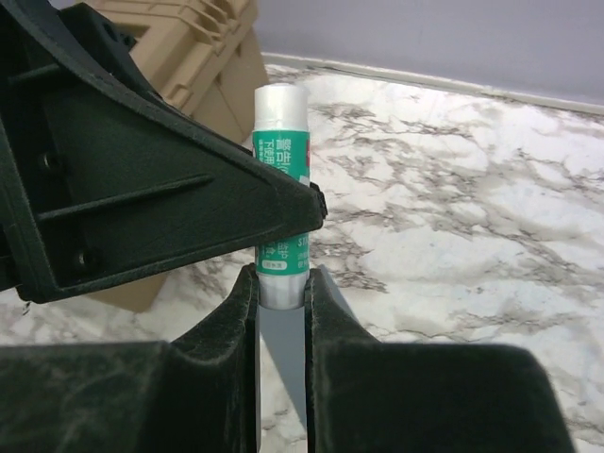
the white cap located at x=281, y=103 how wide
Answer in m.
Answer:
0.017 meters
